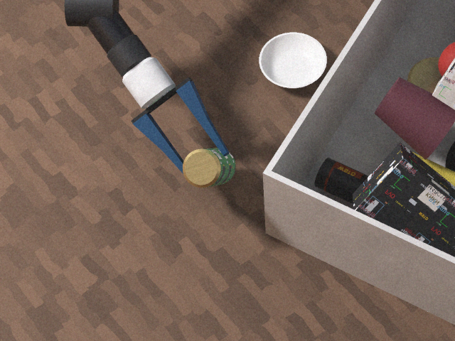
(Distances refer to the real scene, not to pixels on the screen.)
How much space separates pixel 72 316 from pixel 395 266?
455mm

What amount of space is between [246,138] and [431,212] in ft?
1.136

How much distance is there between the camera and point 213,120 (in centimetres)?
221.0

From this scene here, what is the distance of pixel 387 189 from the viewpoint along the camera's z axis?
6.430 ft

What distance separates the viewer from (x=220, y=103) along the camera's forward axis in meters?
2.225

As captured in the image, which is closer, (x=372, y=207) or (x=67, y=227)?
(x=372, y=207)

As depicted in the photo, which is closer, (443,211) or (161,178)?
(443,211)

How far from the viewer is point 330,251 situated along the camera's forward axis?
2045 mm

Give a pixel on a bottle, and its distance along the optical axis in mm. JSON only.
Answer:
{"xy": [339, 180], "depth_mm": 2094}

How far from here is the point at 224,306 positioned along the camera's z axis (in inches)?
80.82

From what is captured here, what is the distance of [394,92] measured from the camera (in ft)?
6.724

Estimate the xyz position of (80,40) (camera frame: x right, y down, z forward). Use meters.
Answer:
(-0.229, -0.202, 2.296)

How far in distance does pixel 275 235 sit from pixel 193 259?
0.122 meters

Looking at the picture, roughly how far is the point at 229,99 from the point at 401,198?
378 mm

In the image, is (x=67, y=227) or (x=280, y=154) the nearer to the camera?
(x=280, y=154)

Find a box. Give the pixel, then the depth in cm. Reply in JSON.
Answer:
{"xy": [410, 199], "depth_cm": 196.4}

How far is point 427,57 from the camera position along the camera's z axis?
2247 millimetres

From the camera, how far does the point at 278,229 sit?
2077 mm

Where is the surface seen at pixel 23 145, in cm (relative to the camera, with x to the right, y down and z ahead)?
(-30.5, -3.7, 220.2)
